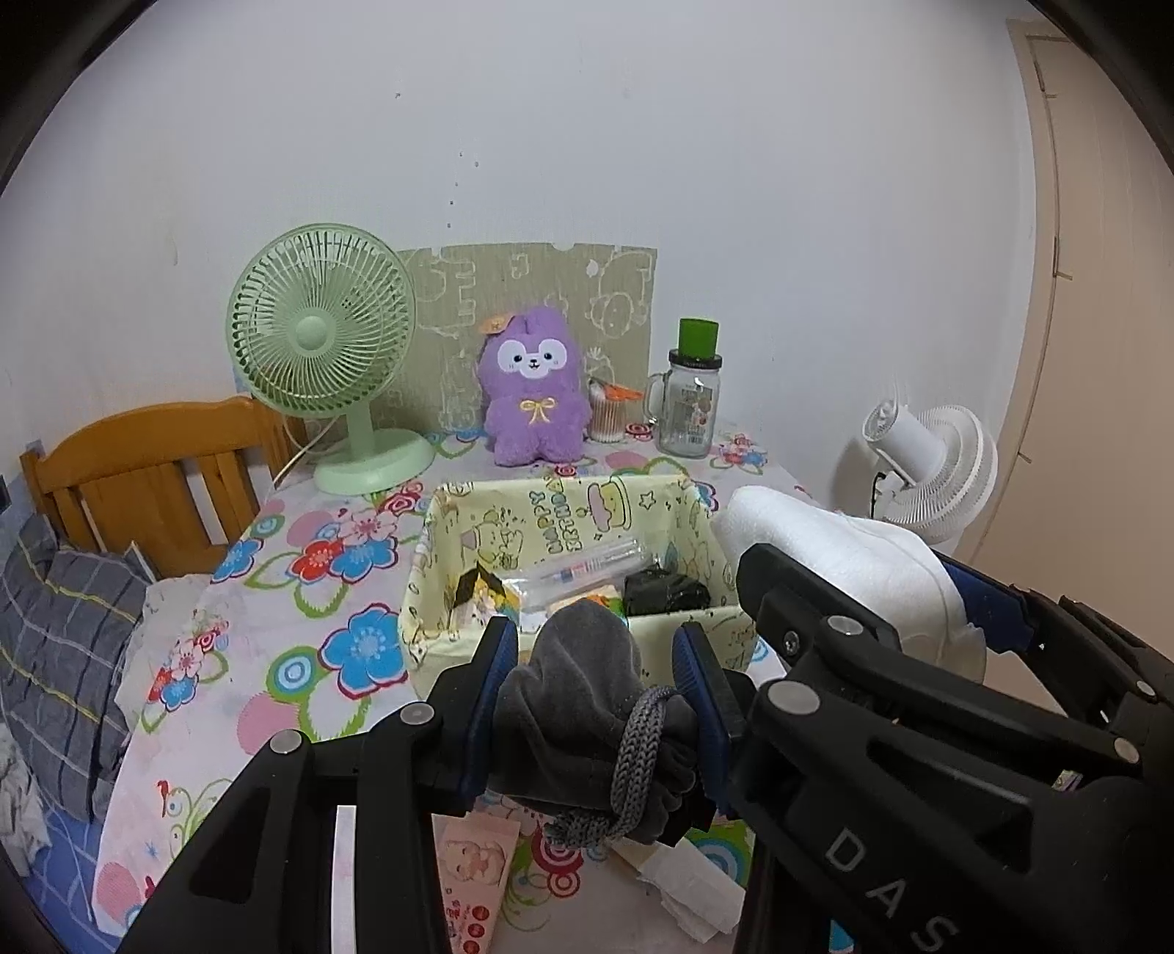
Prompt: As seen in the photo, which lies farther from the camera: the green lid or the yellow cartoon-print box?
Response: green lid

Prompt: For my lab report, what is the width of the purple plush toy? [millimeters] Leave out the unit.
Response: 125

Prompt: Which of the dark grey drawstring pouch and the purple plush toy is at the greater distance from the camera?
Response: purple plush toy

